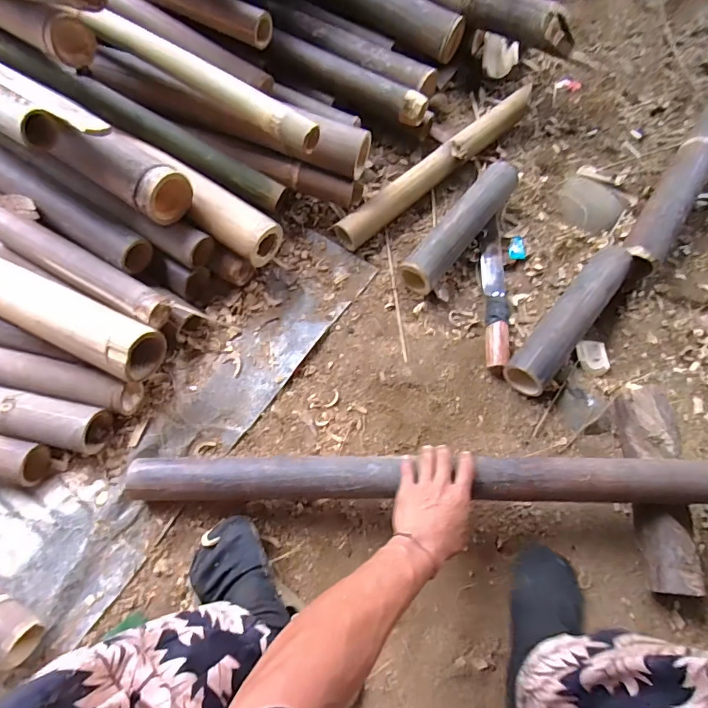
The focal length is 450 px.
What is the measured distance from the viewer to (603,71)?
100.5cm

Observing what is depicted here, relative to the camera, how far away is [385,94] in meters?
0.836

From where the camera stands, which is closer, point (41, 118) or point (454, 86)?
point (41, 118)

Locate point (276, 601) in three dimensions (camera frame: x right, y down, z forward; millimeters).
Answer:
(-97, 308, 561)

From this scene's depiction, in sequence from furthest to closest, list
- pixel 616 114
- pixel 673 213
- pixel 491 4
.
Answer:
pixel 616 114
pixel 491 4
pixel 673 213

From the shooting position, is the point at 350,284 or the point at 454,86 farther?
the point at 454,86

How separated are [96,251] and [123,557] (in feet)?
1.505

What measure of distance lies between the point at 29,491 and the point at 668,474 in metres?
0.870

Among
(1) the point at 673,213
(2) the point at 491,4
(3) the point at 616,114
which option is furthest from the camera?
(3) the point at 616,114

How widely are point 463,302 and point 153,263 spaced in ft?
1.743

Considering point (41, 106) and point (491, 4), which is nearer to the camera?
point (41, 106)

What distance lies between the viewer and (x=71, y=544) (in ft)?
2.051

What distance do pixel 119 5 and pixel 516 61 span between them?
0.780 metres

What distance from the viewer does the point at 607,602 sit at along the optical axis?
0.598 metres

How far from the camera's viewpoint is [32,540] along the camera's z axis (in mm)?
623

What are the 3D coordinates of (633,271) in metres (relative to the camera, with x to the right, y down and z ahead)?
(0.467, -0.138, 0.752)

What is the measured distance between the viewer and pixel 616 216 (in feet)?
2.748

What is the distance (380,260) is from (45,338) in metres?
0.543

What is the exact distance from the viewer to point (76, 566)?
0.616 meters

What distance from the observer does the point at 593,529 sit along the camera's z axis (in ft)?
2.092

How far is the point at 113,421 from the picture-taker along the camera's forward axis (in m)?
0.688

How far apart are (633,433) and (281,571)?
539 millimetres

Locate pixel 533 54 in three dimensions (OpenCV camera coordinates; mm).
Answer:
(409, -682, 1028)
